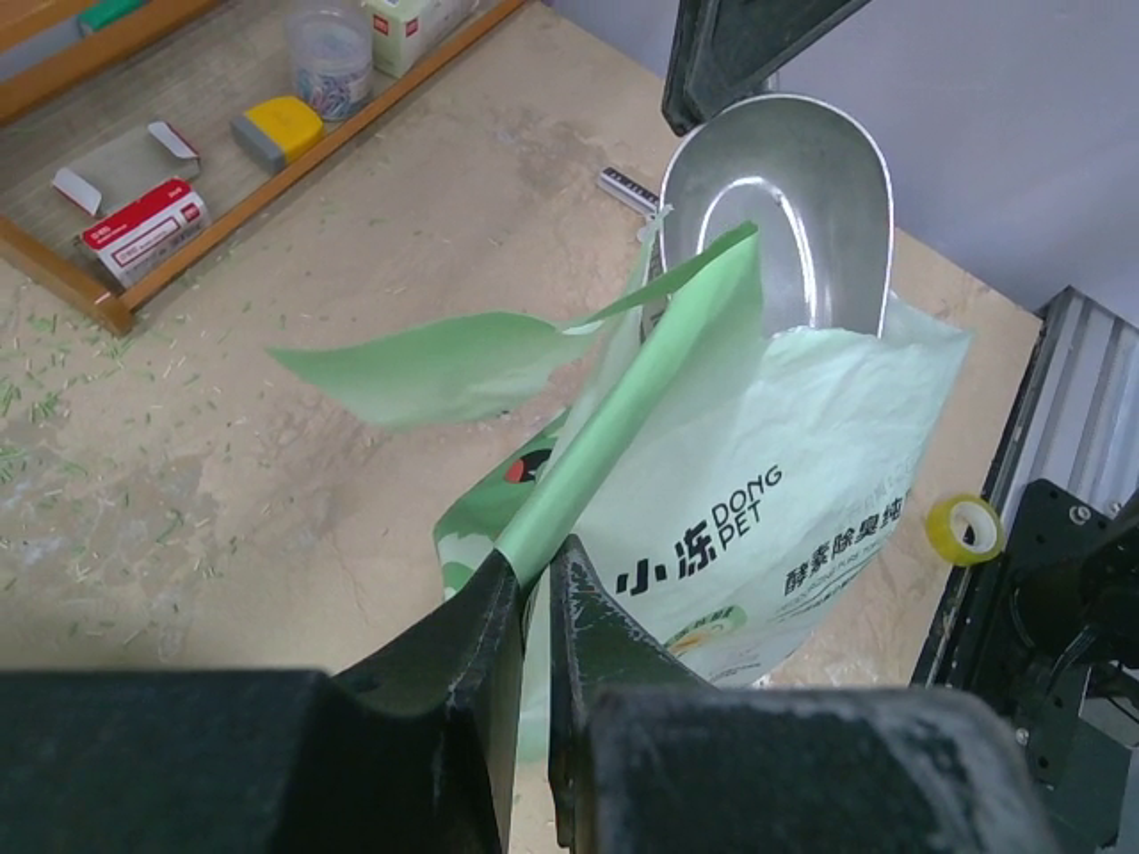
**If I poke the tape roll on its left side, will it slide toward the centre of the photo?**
no

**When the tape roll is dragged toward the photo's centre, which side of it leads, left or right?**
left

